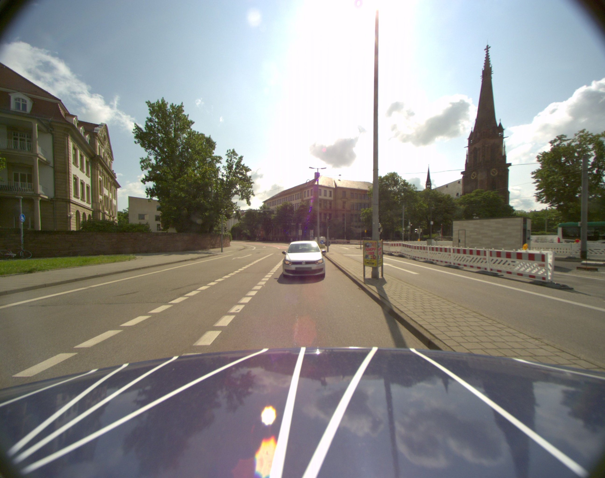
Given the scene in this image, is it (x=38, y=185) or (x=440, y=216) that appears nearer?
(x=38, y=185)

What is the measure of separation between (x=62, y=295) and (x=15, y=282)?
3.51 m

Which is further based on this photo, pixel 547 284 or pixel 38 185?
pixel 38 185

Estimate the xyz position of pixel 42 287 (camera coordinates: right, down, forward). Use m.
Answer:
(-9.48, 1.67, 7.71)

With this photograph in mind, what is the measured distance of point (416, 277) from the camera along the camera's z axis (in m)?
8.48

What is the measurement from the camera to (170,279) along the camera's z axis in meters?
9.55

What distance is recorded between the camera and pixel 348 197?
77308 millimetres

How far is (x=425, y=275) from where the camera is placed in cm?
942

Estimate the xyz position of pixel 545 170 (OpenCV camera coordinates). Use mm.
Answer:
(47337, -13945, 41549)

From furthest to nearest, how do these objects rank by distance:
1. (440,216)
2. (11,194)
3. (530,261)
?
(440,216), (11,194), (530,261)

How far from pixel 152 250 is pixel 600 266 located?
35546mm

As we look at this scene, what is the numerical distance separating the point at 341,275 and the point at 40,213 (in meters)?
33.5

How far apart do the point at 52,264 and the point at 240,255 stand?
41.3 ft

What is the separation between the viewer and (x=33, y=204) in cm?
2460

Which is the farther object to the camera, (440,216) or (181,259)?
(440,216)

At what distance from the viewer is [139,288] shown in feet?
25.4

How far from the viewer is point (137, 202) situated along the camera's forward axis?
2785 inches

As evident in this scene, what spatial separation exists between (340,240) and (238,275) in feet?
161

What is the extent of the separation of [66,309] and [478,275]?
563 inches

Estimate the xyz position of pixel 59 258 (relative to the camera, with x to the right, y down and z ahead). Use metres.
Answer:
(-17.98, 1.30, 15.67)

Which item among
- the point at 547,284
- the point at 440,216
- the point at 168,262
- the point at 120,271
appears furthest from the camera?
the point at 440,216

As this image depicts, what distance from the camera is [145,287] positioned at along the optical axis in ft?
25.6

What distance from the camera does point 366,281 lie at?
7161mm
